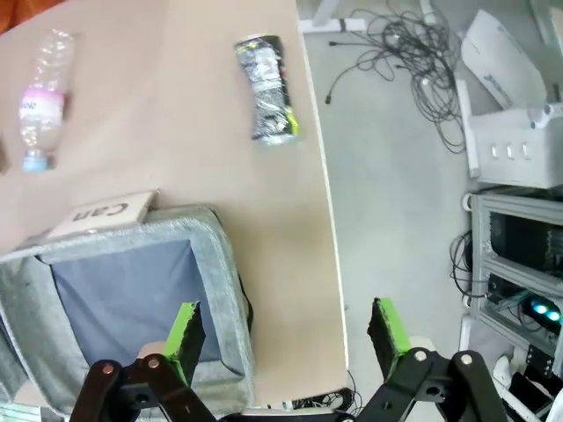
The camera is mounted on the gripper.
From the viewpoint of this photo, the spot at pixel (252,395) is 29.5 centimetres away.
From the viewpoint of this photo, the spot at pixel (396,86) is 122.4 centimetres away.
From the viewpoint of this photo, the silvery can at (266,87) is 29.7 centimetres away.
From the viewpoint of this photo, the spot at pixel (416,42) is 121.0 centimetres away.
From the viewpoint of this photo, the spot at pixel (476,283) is 124.4 centimetres away.
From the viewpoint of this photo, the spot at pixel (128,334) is 35.3 centimetres away.
